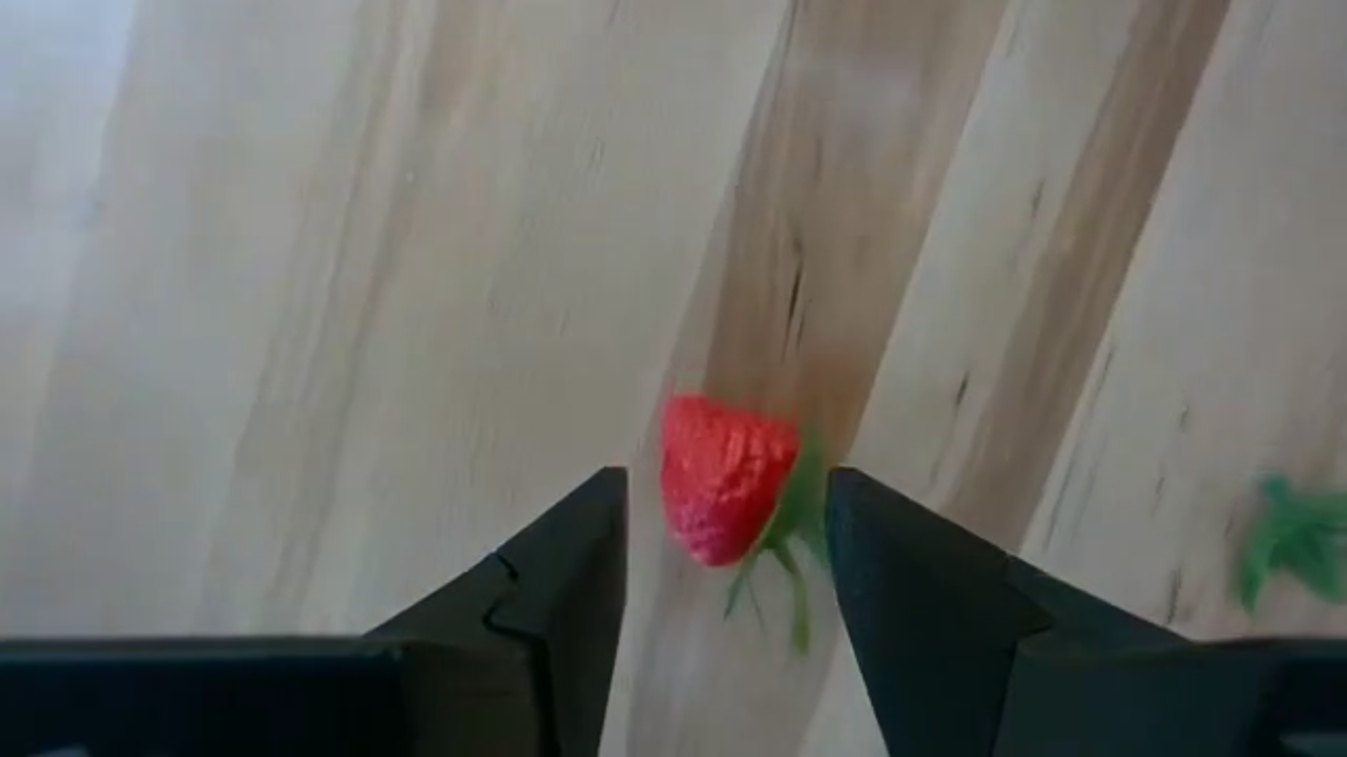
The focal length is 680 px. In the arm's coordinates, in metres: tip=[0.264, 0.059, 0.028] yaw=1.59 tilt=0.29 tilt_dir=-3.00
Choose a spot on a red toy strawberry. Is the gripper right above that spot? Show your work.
Red toy strawberry: pixel (741, 476)
Where the gripper would land: (734, 471)
Gap right in the image ≈ 0.001 m
Gap up in the image ≈ -0.001 m
Image right, in the arm's axes = (cos(yaw), sin(yaw)) = (cos(1.59), sin(1.59)) = (-0.019, 1.000)
Image up, in the arm's axes = (-sin(yaw), cos(yaw)) = (-1.000, -0.019)
Move = gap right × image right + gap up × image up = 0.001 × (-0.019, 1.000) + (-0.001) × (-1.000, -0.019) = (0.001, 0.001) m
Target = tip + move = (0.264, 0.059) + (0.001, 0.001) = (0.265, 0.060) m
Distance to move = √(0.001² + 0.001²) = 0.001 m
Lined up (within 0.02 m)? 0.001 < 0.02, so yes
